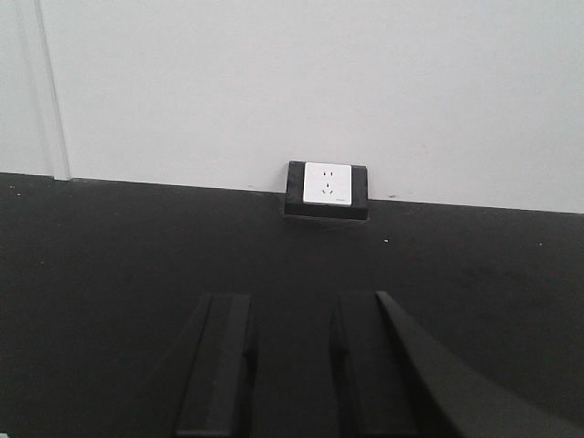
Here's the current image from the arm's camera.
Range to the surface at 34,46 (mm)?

That's 755 millimetres.

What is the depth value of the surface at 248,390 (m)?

It's 0.096 metres away.

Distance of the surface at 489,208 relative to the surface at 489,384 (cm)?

Straight line: 84.7 centimetres.

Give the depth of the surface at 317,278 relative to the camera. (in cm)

63.0 centimetres or so.

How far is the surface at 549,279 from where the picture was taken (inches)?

It's roughly 26.1 inches from the lens.

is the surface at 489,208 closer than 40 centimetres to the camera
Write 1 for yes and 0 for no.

0

